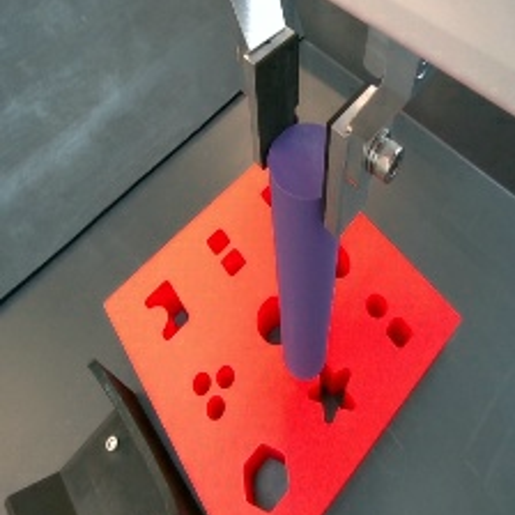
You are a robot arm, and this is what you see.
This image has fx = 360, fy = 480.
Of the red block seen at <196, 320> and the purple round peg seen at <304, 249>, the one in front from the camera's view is the purple round peg.
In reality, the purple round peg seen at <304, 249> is 0.028 meters wide.
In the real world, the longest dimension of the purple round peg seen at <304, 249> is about 0.137 meters.
